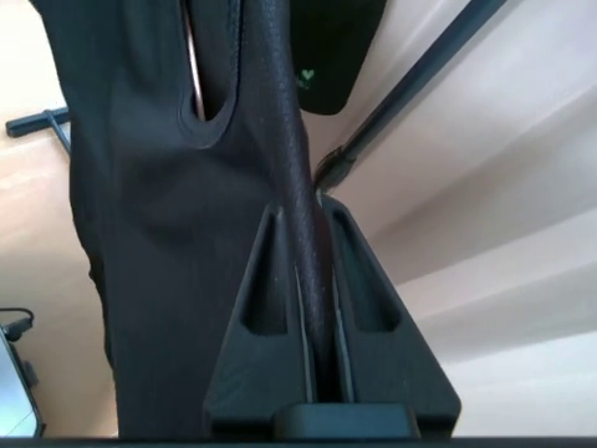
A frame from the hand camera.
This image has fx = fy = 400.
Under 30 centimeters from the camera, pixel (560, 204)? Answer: no
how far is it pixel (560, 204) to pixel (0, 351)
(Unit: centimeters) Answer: 97.1 centimeters
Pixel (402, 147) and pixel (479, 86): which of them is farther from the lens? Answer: pixel (402, 147)
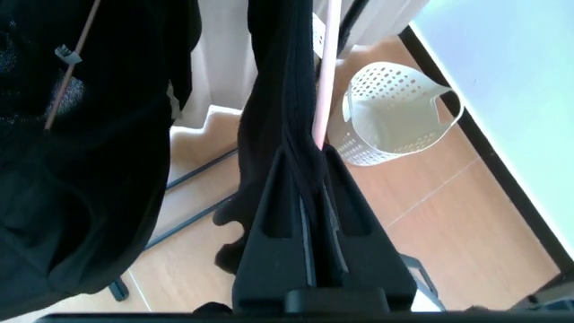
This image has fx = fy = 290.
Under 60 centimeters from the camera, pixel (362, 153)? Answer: no
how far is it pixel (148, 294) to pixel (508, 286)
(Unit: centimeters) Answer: 163.1 centimeters
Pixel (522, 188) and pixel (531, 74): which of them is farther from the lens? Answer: pixel (522, 188)
